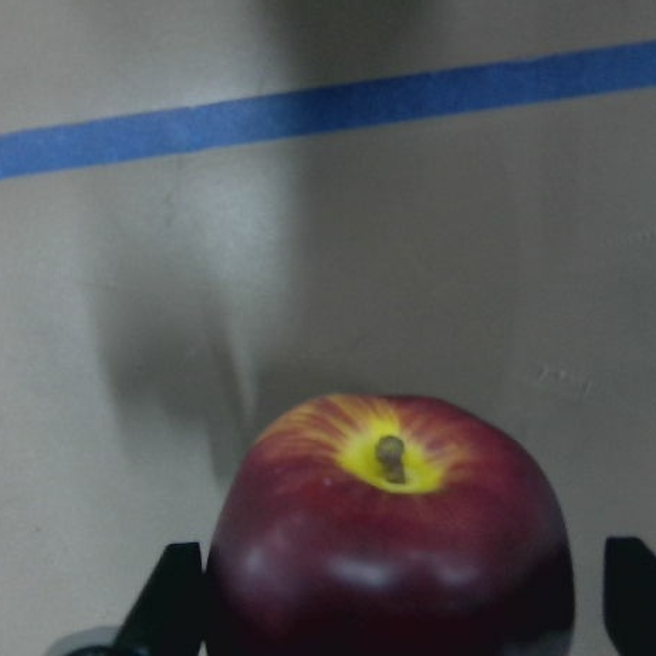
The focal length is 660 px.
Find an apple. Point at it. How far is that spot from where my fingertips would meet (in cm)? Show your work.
Where the fingertips would meet: pixel (399, 553), depth: about 16.0 cm
Apple: pixel (388, 527), depth: about 13.0 cm
Ahead = object depth - fingertip depth = 13.0 - 16.0 = -3.0 cm
Right of the fingertips: about -0.5 cm
Down from the fingertips: about -1.6 cm
Total distance = sqrt(ahead^2 + right^2 + down^2) = sqrt((-3.0)^2 + (-0.5)^2 + (-1.6)^2) = 3.4 cm
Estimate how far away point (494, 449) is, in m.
0.16
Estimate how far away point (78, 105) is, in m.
0.15
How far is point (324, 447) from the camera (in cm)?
14.8
